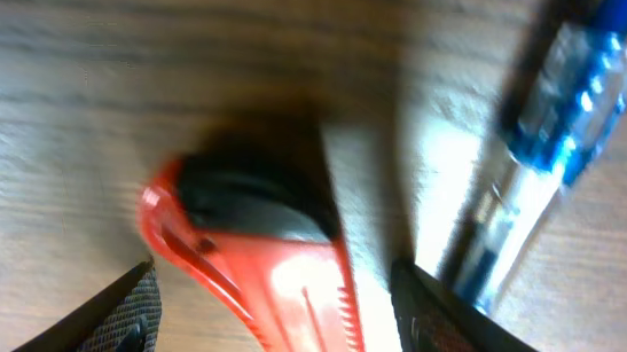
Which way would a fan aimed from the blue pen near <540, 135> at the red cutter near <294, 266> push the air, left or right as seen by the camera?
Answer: left
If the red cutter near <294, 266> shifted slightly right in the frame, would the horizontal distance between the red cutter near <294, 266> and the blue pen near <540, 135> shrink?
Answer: yes
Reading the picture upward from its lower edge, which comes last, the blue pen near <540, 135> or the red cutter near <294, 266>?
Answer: the blue pen
